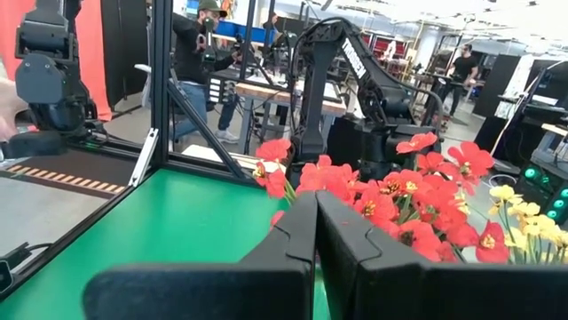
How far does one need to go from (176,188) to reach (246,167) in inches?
7.92

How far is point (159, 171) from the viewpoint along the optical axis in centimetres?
74.3

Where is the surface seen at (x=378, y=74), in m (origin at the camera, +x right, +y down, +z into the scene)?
(0.166, -0.144, 0.496)

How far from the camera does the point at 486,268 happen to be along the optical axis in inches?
1.33

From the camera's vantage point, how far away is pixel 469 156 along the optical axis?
23.5 cm

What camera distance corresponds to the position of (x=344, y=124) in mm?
2641

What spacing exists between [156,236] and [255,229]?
0.617 ft

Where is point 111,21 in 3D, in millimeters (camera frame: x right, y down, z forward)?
(-1856, -1468, 3076)

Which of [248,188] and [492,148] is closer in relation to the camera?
[248,188]

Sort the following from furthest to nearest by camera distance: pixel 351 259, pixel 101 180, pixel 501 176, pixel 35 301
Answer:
pixel 501 176
pixel 101 180
pixel 35 301
pixel 351 259

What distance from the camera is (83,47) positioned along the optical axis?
9.033ft

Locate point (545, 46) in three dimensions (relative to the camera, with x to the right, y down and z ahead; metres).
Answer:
(3.609, -1.518, 3.904)

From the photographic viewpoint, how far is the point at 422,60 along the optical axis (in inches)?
171.71

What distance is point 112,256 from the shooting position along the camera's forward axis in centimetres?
46.8

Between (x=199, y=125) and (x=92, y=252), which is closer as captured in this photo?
(x=92, y=252)

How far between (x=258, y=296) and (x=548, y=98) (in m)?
4.302

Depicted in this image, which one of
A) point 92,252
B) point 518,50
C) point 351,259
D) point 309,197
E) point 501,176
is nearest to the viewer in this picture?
point 351,259

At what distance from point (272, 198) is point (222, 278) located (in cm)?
68.4

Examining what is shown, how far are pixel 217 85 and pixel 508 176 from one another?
3444mm

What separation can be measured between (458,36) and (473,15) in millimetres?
308

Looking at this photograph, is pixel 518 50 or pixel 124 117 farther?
pixel 518 50

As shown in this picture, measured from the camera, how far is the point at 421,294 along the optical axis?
0.037m

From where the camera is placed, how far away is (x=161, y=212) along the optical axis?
0.595 meters
